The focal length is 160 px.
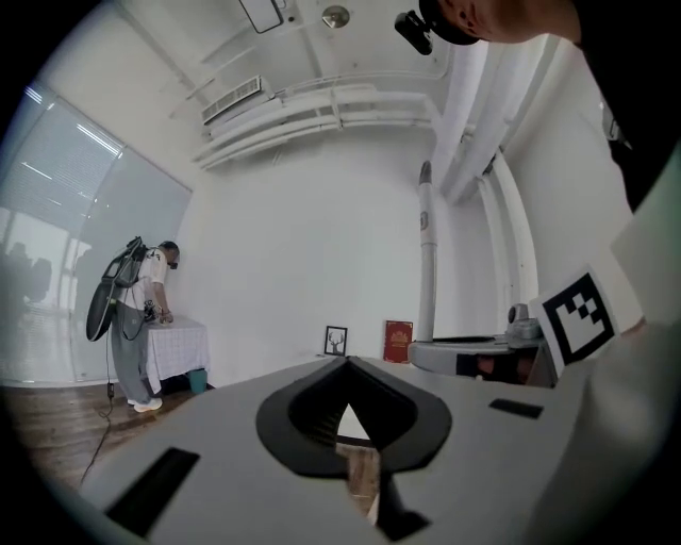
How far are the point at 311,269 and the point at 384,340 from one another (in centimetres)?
73.9

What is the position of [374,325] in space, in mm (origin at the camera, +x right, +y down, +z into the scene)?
(211, 350, 1050)

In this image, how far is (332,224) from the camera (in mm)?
1270

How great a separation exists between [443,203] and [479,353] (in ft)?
4.525

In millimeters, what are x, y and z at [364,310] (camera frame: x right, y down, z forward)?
(149, 253, 1085)

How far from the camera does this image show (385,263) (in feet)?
3.673

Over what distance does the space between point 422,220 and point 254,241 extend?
157.1cm

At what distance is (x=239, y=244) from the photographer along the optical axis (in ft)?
4.774

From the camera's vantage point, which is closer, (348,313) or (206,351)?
(348,313)

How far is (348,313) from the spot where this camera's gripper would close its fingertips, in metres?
1.019

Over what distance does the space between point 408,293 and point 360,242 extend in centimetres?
50.7

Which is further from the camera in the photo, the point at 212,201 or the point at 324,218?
the point at 212,201

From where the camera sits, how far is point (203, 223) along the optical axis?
170.7 cm

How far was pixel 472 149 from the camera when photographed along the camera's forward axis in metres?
0.621

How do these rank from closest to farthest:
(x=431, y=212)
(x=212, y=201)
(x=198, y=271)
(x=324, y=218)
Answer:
(x=431, y=212) → (x=324, y=218) → (x=198, y=271) → (x=212, y=201)

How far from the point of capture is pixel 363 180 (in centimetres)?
130.2

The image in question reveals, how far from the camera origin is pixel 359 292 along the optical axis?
44.03 inches

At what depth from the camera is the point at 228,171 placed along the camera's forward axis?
1.849m

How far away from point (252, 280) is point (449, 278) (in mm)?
1586

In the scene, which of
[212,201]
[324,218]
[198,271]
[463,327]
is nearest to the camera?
[463,327]

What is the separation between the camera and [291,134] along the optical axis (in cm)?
129.0

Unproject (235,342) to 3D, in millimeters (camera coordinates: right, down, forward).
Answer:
(-981, 629, 1248)

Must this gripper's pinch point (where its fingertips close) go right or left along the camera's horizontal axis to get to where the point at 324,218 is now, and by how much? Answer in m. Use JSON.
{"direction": "left", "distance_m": 0.166}

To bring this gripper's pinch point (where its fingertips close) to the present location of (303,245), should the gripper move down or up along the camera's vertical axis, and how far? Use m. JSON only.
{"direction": "up", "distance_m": 0.286}

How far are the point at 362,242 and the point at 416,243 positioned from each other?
40.0 centimetres

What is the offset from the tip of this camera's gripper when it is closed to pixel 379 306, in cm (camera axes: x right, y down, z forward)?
(24.1, 16.8, 96.0)

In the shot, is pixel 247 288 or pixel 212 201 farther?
pixel 212 201
